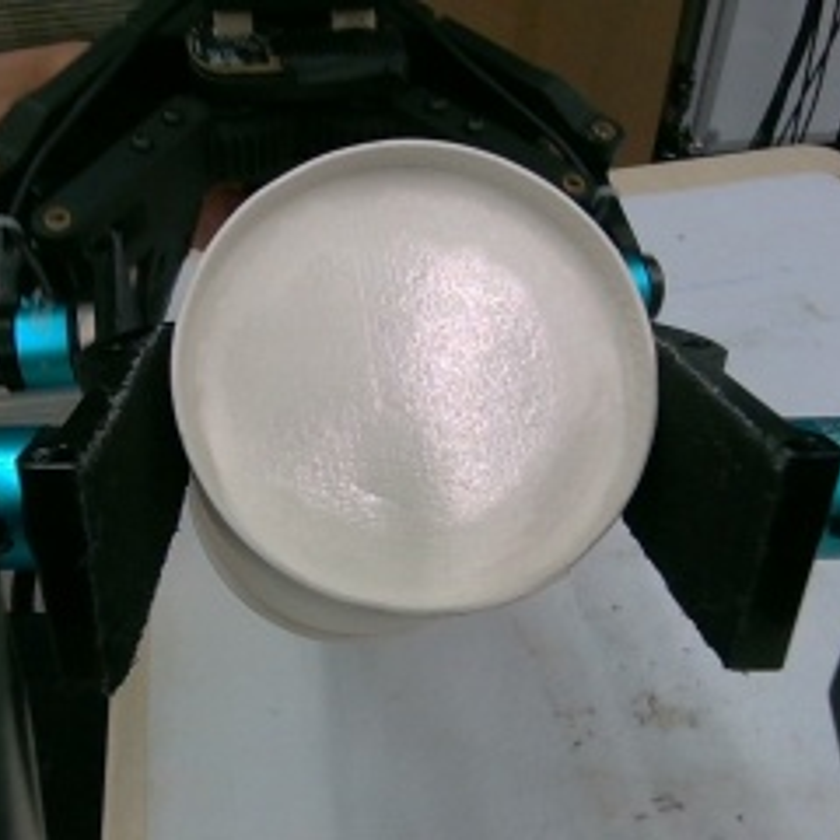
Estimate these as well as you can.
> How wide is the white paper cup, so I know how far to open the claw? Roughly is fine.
6cm
